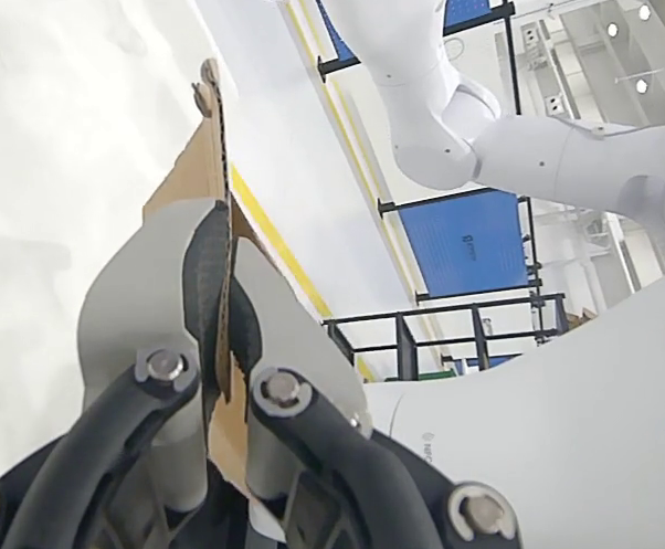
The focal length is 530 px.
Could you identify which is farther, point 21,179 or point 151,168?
point 151,168

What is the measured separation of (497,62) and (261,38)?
1622mm

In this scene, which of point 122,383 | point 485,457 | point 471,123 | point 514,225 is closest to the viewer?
point 122,383

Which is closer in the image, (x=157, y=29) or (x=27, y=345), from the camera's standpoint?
(x=27, y=345)

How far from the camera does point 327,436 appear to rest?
0.083 m

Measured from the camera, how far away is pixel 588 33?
18.808 ft

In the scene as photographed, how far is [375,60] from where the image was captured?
542 millimetres

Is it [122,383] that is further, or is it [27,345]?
[27,345]

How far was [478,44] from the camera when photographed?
130.96 inches

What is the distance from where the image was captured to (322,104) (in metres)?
3.369

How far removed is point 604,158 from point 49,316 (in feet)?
1.782

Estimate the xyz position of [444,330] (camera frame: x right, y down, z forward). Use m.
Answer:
(0.681, 0.346, 3.479)

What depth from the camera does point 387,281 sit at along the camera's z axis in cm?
419.9

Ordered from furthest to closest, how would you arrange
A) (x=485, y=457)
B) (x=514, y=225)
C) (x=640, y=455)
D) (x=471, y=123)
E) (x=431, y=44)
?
(x=514, y=225) → (x=471, y=123) → (x=431, y=44) → (x=485, y=457) → (x=640, y=455)

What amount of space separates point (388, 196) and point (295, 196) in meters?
1.560

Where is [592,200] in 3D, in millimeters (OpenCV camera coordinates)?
(270, -78, 603)

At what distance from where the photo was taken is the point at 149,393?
81 mm

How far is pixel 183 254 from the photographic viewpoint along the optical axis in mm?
104

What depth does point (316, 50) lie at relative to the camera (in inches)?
134.83

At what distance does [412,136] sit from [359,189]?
333.0 centimetres

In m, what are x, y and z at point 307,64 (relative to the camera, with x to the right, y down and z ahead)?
(-0.146, -1.294, 3.235)

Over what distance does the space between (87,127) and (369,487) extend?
0.408 m

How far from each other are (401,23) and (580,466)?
0.404 m
